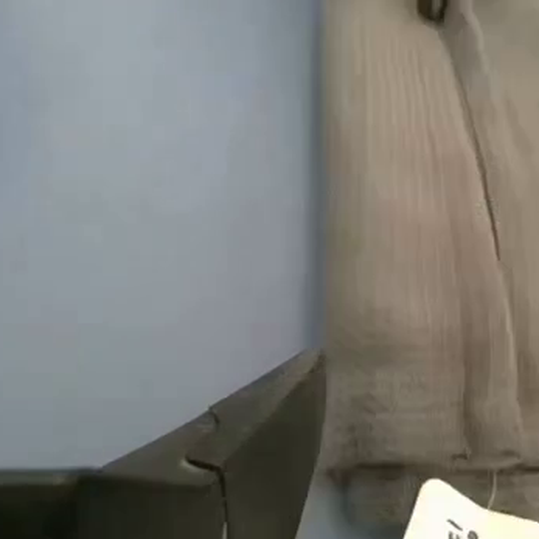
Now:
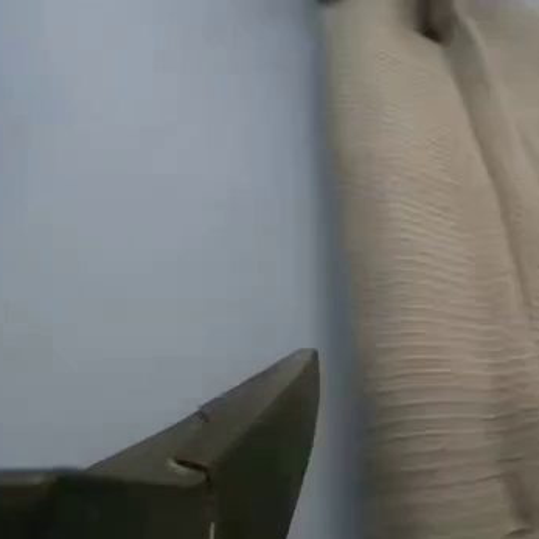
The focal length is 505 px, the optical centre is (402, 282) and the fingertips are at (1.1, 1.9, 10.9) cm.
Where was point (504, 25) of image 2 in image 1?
[501, 12]
